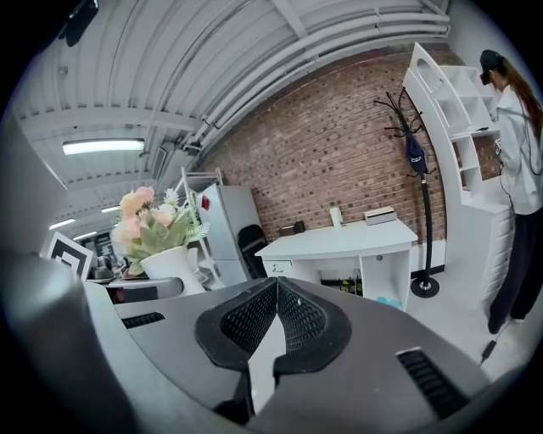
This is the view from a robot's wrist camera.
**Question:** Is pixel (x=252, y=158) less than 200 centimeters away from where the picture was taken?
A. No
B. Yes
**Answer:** B

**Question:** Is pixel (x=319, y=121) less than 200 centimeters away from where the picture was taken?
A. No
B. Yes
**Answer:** B

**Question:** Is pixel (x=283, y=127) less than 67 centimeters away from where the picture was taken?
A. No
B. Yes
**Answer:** A

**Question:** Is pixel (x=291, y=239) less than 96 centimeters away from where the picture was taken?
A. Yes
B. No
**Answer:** B

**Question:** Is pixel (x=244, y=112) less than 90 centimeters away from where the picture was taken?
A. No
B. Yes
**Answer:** A

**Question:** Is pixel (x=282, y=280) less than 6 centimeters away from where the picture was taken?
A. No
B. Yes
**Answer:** A

